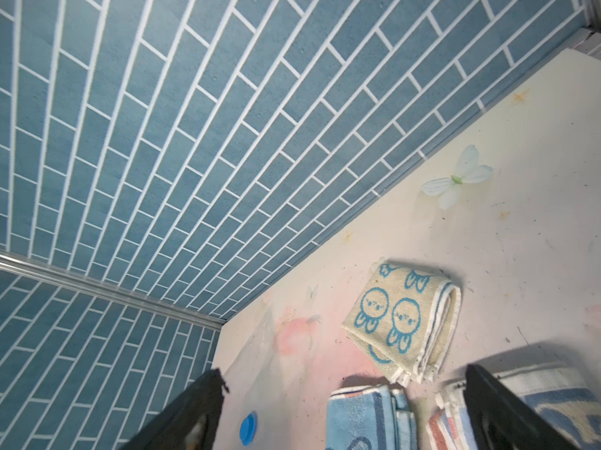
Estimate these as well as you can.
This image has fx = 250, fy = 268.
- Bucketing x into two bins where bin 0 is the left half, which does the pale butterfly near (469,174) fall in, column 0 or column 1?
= column 1
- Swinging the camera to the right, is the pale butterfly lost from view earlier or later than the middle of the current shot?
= later
